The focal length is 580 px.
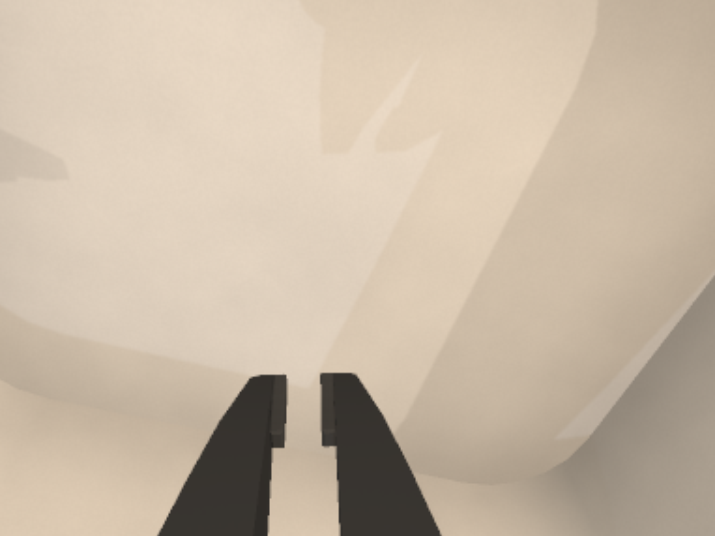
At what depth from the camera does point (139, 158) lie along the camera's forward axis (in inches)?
5.65

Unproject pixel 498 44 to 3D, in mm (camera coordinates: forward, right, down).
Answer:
(137, 31, -49)

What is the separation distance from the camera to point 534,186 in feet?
0.507

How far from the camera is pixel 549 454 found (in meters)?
0.203

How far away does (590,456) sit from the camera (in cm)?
19.6

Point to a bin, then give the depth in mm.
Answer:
(306, 193), 151 mm

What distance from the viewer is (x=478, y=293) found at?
0.169 m

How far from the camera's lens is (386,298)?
168 millimetres

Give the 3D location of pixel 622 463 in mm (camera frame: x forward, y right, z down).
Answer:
(182, 82, 61)

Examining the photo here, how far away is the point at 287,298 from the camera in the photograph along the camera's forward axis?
0.544 feet

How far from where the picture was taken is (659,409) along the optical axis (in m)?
0.175
